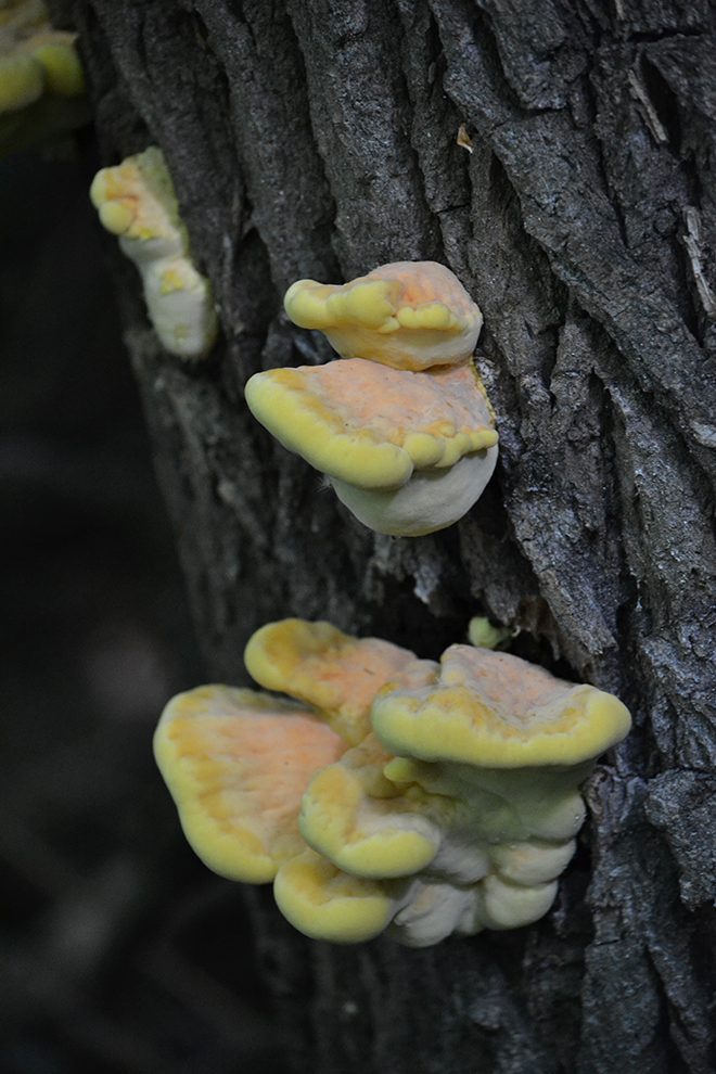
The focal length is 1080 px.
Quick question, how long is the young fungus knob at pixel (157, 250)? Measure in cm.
10.0 cm
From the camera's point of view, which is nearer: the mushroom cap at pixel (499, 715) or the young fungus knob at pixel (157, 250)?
the mushroom cap
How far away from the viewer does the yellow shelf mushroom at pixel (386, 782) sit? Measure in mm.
420 mm
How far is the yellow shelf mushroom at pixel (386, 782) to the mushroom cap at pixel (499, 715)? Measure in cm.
5.9 cm
